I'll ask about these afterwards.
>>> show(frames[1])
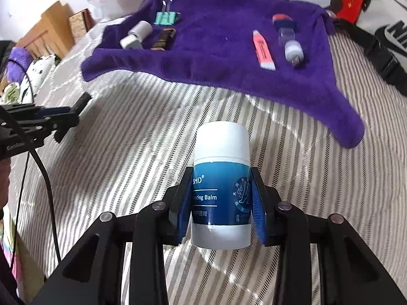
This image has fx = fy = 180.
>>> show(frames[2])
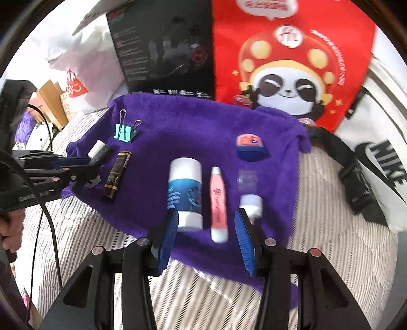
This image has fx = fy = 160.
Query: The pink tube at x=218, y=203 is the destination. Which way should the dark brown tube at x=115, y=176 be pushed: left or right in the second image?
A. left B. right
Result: B
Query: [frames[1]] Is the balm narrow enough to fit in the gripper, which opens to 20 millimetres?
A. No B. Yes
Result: A
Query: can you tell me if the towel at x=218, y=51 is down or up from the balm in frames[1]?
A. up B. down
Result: A
